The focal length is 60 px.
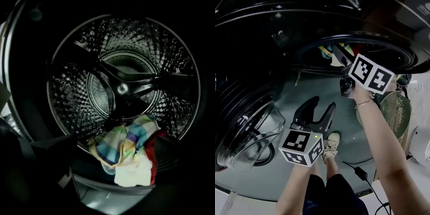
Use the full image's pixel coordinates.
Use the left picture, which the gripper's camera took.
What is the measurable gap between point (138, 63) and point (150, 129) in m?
0.362

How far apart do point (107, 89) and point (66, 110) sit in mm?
274

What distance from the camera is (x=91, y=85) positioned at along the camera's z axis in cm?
45.0

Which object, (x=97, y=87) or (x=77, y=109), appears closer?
(x=77, y=109)

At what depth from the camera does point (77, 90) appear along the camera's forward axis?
1.198 feet

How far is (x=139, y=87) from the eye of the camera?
36.2 cm

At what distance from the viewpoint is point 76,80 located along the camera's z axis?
0.339 meters

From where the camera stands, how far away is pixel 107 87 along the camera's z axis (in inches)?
16.43

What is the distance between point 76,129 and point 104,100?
27.3 centimetres

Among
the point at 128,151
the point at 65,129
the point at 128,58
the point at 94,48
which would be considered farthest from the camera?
the point at 128,58

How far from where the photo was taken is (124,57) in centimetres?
30.7

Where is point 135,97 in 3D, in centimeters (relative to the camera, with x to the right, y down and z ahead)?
(18.8, -6.8, 40.5)

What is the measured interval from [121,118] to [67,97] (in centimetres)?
38.4

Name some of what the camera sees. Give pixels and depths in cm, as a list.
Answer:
- drum (72, 96): 33.1 cm

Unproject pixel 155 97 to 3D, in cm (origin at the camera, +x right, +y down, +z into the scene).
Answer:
(31.6, -6.7, 34.2)

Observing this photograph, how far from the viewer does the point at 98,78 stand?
1.369 feet

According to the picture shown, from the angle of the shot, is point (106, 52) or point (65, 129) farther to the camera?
point (106, 52)

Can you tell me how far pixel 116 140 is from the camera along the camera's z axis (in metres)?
0.167
